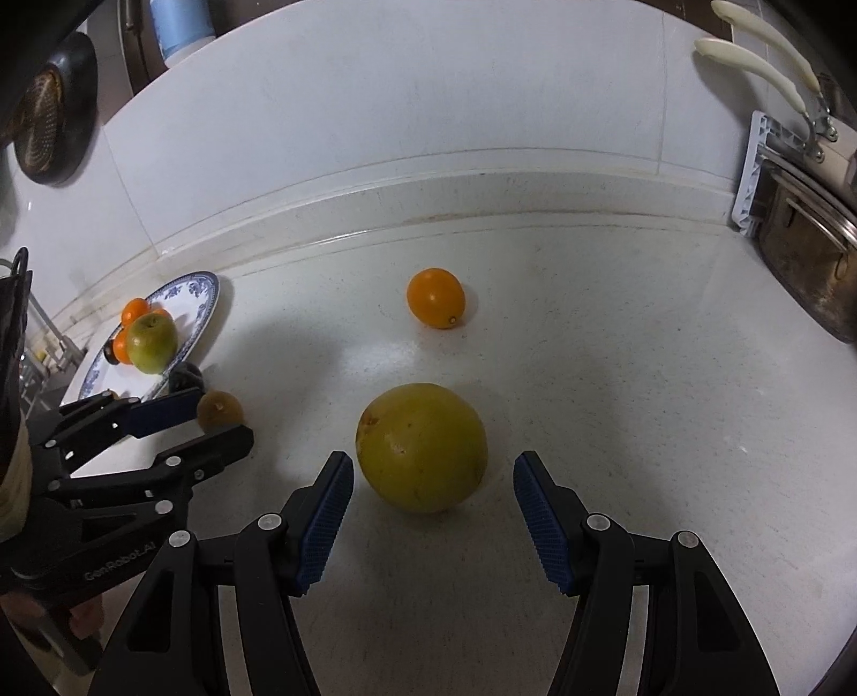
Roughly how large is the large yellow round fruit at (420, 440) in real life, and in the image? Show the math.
True span: about 4.6 cm
Edges: (413, 383), (430, 513)
Apparent span = sqrt((430 - 413)^2 + (513 - 383)^2) = 131 px
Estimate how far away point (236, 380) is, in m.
0.190
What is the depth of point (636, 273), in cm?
21.2
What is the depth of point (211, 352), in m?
0.214
